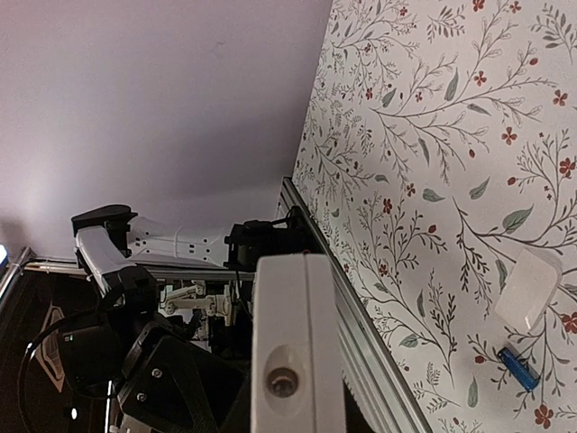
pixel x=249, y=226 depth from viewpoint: 52.2 cm
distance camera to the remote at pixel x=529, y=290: 16.3 cm
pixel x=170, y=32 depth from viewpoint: 51.7 cm
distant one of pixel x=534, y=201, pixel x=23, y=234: pixel x=23, y=234
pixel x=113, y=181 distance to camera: 64.9 cm
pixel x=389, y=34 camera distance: 34.7 cm
